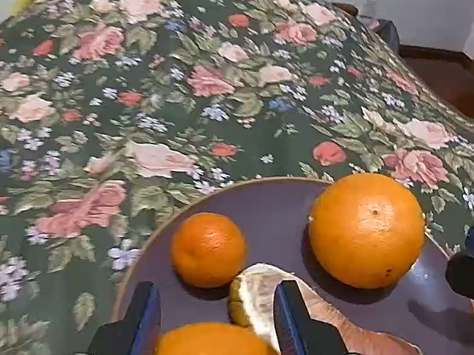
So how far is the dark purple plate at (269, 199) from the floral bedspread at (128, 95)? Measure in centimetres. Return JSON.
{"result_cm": 20.8}
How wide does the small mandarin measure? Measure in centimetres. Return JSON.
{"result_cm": 3.7}
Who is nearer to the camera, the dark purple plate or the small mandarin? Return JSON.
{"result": "small mandarin"}
